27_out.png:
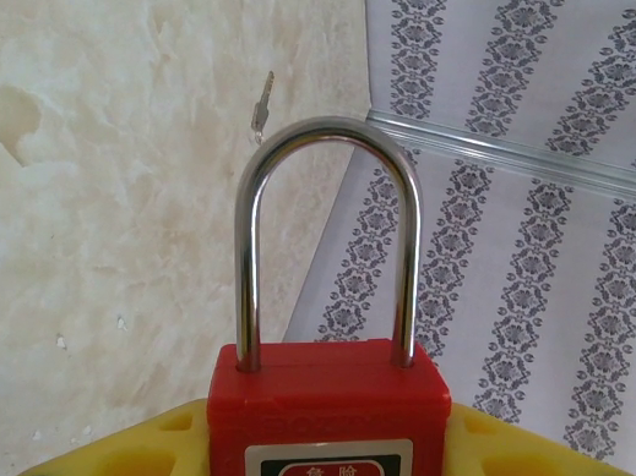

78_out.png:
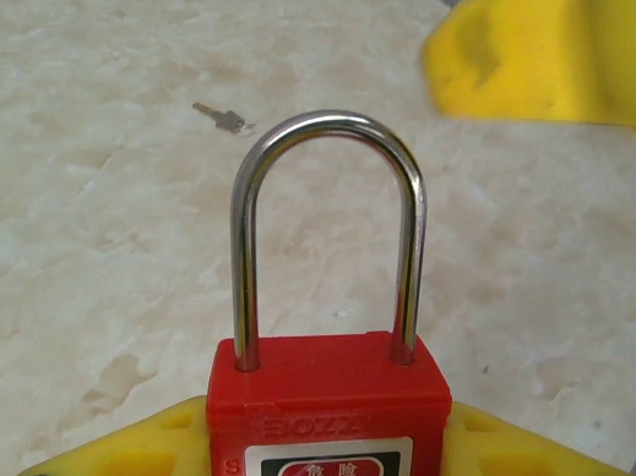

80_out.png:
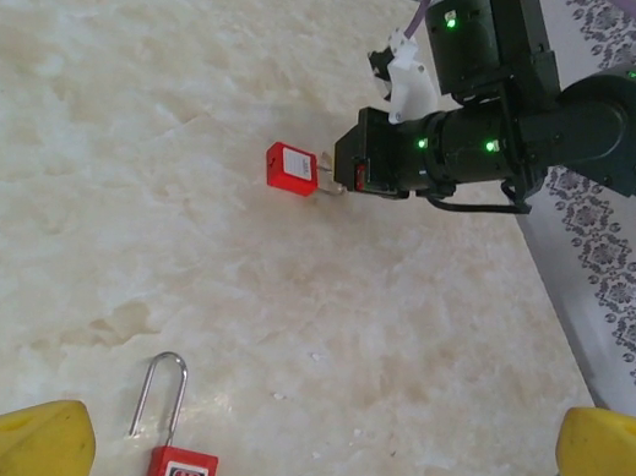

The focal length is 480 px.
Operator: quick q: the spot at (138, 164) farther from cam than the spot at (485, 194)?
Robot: Nope
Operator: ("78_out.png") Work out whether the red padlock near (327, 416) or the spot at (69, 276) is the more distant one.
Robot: spot at (69, 276)
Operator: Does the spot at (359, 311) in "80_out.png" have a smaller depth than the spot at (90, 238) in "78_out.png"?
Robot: Nope
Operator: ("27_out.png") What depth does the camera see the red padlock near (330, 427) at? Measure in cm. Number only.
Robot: 7.5
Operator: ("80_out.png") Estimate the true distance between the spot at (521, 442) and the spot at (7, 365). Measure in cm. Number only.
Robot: 50.5
